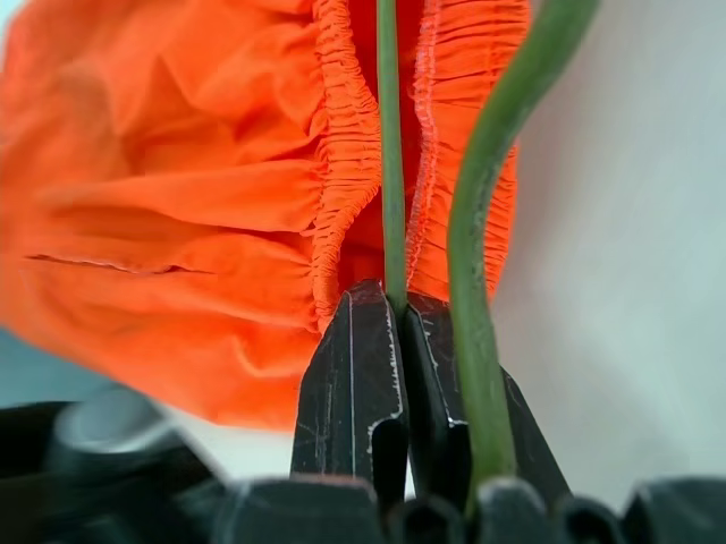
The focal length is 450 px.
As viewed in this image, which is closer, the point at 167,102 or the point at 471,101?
the point at 471,101

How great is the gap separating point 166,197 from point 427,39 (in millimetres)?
104

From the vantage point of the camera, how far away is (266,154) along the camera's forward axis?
13.3cm

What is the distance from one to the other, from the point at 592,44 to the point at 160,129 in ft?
0.478

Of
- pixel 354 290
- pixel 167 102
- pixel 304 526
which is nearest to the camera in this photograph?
pixel 304 526

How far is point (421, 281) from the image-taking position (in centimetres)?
9.9

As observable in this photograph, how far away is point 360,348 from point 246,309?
0.260ft

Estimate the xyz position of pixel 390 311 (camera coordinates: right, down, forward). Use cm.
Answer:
(0.5, 0.7, 7.3)

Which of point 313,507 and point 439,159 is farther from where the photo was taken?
point 439,159

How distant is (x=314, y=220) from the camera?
4.60 inches

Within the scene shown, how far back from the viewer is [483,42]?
95 millimetres

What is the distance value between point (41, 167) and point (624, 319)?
0.787 feet

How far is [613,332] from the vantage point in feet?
0.361

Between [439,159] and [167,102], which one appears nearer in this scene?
[439,159]

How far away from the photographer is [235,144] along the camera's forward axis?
143 mm

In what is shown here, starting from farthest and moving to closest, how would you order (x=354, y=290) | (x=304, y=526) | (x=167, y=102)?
1. (x=167, y=102)
2. (x=354, y=290)
3. (x=304, y=526)

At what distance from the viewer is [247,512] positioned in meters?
0.045

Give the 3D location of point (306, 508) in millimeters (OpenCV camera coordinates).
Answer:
(-5, 25, 46)

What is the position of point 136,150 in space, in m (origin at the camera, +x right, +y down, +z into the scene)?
(-0.089, -0.047, 0.179)

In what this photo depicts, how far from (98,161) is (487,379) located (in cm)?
19.2

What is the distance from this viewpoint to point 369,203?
10.5 cm

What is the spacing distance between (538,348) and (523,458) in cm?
6.5

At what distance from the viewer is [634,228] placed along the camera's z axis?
11.0 cm
